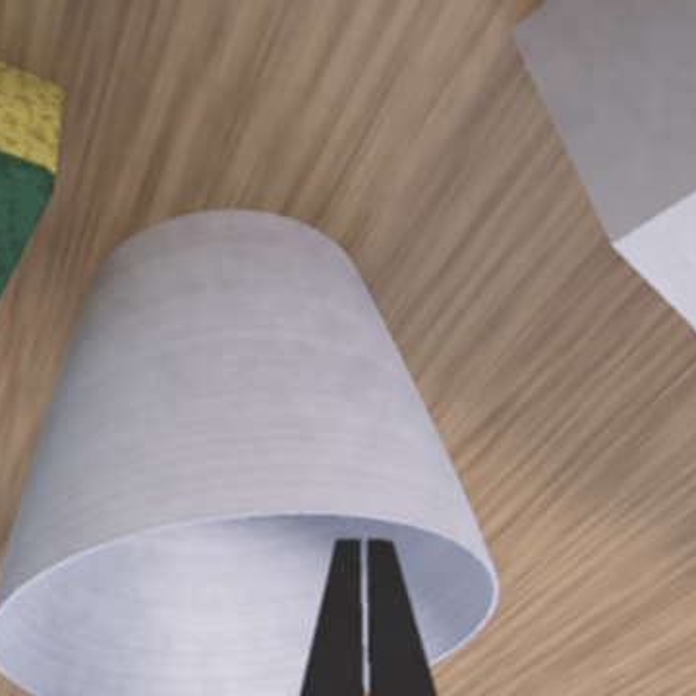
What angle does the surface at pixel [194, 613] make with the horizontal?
82°

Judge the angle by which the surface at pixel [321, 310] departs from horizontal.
80°

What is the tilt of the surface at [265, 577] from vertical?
9°

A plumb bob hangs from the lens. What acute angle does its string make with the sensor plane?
39°

